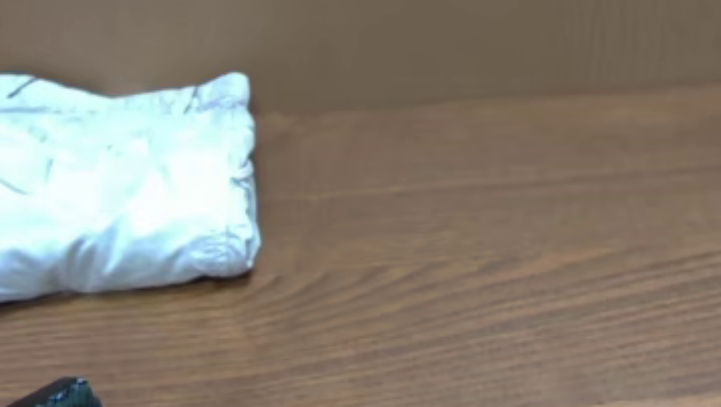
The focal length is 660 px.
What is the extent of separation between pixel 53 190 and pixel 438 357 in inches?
11.35

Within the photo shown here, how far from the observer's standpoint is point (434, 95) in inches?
23.95

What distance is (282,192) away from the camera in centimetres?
50.0

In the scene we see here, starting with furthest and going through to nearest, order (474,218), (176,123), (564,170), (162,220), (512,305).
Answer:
(176,123), (564,170), (474,218), (162,220), (512,305)

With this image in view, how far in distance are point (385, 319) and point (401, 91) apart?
29.3 centimetres

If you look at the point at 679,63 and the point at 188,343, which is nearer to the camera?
the point at 188,343

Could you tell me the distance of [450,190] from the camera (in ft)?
1.579

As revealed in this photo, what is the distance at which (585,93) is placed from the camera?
60.8cm

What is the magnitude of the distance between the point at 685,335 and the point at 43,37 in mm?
550

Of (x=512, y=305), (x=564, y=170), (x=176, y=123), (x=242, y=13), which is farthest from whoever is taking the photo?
(x=242, y=13)

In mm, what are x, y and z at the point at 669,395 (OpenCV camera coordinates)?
(147, 92, 301)

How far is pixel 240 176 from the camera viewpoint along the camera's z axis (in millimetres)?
424

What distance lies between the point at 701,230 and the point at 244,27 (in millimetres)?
401

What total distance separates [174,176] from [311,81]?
0.203 metres

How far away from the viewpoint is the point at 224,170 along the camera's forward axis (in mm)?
430

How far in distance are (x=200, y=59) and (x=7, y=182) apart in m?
0.196

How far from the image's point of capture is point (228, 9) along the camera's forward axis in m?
0.566

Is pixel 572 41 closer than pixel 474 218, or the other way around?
pixel 474 218

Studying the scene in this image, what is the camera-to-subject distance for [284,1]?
0.561 m

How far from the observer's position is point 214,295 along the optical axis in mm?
402

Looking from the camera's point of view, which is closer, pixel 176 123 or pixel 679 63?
pixel 176 123

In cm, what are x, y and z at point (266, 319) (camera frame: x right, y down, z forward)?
(-5.2, 6.5, 37.7)

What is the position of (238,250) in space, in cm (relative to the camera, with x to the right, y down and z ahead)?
(-7.0, 2.7, 39.0)
